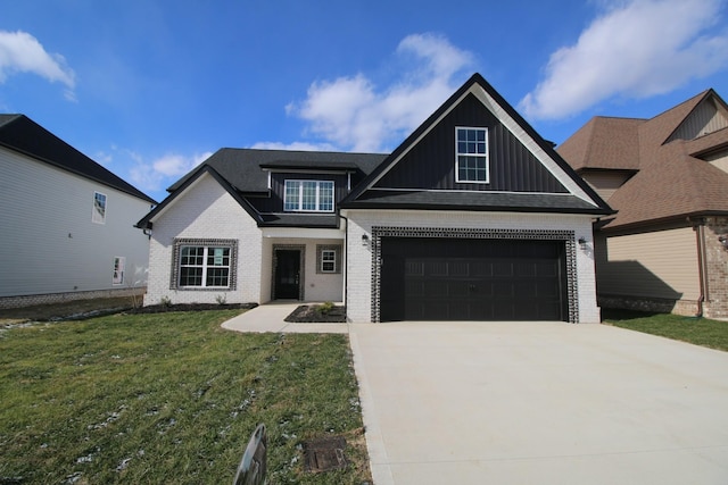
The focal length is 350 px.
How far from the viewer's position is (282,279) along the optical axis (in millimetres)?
16156

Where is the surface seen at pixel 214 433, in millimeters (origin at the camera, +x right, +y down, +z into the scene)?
(-1506, 1924, 3500)

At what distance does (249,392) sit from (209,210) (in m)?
10.9

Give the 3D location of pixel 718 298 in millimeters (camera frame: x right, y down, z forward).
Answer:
(11620, 1828, 11398)

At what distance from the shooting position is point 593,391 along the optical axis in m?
4.82

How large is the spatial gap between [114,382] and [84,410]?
989 mm

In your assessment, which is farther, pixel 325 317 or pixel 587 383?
pixel 325 317

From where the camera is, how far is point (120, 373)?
5.46 m

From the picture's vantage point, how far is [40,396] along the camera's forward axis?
448cm

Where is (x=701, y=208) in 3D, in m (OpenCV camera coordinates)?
(11.02, -1.12, 11.36)

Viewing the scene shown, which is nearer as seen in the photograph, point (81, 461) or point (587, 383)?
point (81, 461)

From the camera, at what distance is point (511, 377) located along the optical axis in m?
5.38

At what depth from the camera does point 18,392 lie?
463 centimetres

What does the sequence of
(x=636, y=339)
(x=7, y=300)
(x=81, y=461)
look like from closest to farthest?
(x=81, y=461) → (x=636, y=339) → (x=7, y=300)

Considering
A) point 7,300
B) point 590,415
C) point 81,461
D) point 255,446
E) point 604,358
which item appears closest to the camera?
point 255,446

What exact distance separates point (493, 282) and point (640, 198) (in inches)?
355

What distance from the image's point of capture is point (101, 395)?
178 inches

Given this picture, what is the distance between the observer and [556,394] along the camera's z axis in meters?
4.68

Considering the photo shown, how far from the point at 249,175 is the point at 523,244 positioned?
12.7 meters

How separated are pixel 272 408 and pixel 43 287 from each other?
1686cm

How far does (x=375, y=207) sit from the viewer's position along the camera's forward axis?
397 inches

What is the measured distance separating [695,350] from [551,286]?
3.79 m

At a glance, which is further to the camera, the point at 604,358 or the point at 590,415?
the point at 604,358
